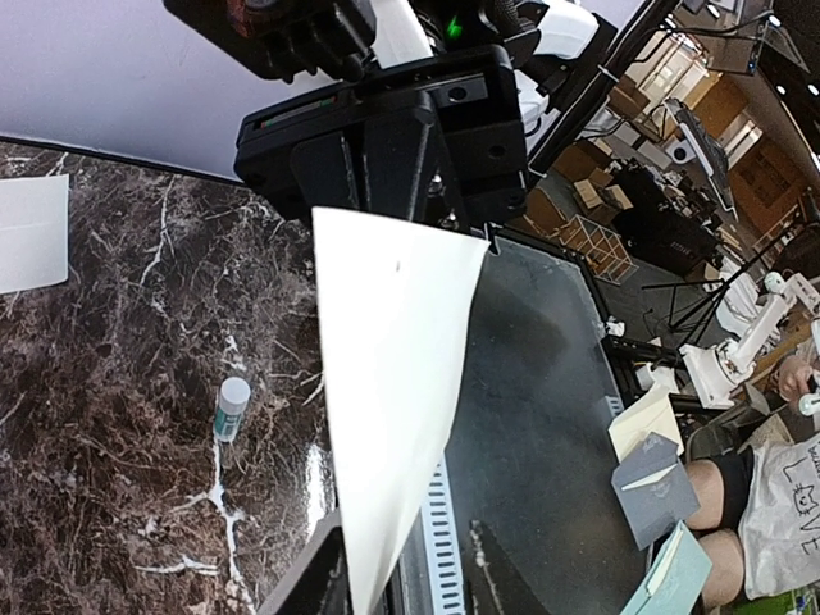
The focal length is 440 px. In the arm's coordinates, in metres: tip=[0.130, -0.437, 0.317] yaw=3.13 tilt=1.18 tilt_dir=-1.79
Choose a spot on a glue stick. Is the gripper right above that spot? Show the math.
Glue stick: at (235, 391)
Where the gripper would land: (247, 592)
Error right in the image ≈ -0.041 m
Error up in the image ≈ 0.142 m
Image right, in the arm's axes = (cos(yaw), sin(yaw)) = (cos(3.13), sin(3.13)) = (-1.000, 0.012)
Image up, in the arm's axes = (-sin(yaw), cos(yaw)) = (-0.012, -1.000)
Move = error right · image right + error up · image up = -0.041 · (-1.000, 0.012) + 0.142 · (-0.012, -1.000) = (0.039, -0.142) m
Goal = tip + move = (0.130, -0.437) + (0.039, -0.142) = (0.169, -0.579) m
Distance to move = √(0.039² + (-0.142)²) = 0.147 m
Lined up (within 0.02 m)? 0.147 ≥ 0.02, so no
